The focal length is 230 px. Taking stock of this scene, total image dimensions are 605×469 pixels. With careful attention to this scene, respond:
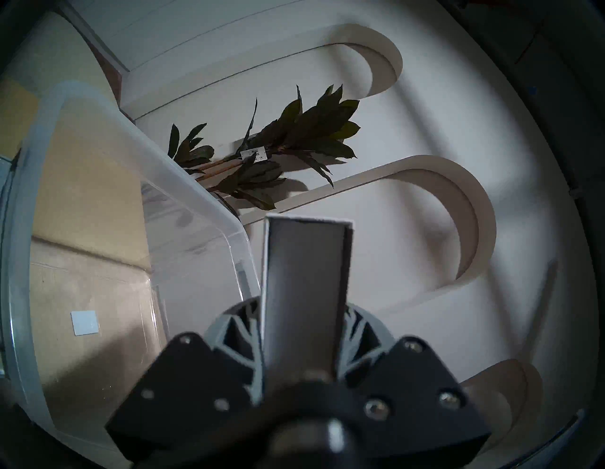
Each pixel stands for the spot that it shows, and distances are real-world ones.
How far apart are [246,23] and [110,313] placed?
2274 mm

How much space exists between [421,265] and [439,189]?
519mm

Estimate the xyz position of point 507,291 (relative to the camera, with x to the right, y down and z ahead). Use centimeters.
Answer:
(117.0, 32.3, 110.7)

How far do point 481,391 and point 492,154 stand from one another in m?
1.506

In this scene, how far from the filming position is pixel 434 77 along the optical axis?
1.395 metres

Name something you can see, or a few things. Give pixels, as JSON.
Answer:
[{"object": "brown-covered book", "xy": [305, 278]}]

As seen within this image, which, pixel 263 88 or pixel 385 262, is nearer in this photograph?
pixel 385 262

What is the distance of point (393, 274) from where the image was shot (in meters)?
1.372

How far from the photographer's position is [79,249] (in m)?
0.313

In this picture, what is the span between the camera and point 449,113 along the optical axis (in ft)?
4.377

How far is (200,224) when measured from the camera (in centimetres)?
40.6

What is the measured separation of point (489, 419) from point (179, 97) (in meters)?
3.333

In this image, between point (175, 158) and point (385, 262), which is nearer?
point (175, 158)

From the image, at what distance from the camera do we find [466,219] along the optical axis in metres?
1.384

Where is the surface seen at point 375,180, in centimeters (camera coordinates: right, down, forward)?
(50.2, -35.2, 149.2)

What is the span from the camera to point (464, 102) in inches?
52.67

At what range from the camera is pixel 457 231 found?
137.8 centimetres

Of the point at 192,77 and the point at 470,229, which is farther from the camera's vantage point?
the point at 192,77
